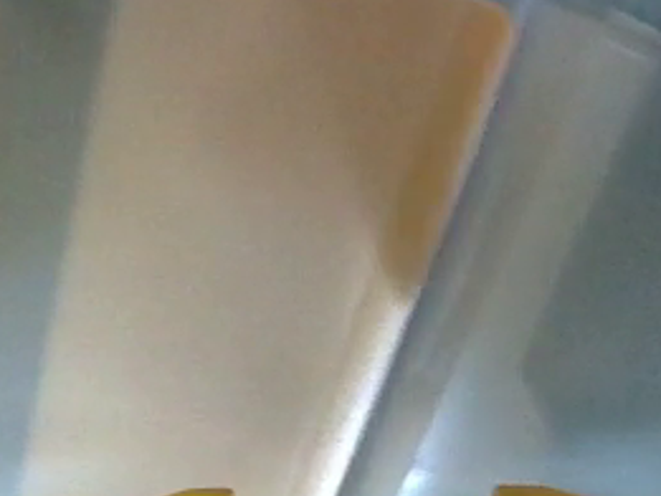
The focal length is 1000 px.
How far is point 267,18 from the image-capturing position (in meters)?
0.101

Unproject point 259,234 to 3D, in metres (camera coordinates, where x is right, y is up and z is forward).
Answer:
(-0.008, 0.002, 0.110)

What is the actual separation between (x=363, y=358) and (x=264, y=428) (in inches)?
0.67

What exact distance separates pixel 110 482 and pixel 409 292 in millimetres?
52

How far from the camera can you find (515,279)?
10.3 cm

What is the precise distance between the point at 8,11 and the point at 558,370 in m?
0.072

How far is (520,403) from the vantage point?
0.108 metres

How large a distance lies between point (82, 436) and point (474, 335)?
0.181 ft

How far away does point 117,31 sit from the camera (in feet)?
0.351

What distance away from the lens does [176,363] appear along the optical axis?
0.121m

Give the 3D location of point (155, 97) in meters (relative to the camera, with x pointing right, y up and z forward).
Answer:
(-0.019, 0.017, 0.108)

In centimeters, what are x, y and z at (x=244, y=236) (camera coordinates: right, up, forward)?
(-1.0, 0.1, 11.1)

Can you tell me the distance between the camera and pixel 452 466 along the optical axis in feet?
0.373

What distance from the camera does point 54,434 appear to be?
133mm

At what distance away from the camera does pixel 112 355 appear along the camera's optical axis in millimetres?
124

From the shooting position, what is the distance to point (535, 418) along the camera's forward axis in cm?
10.8

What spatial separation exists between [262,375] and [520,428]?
1.19 inches
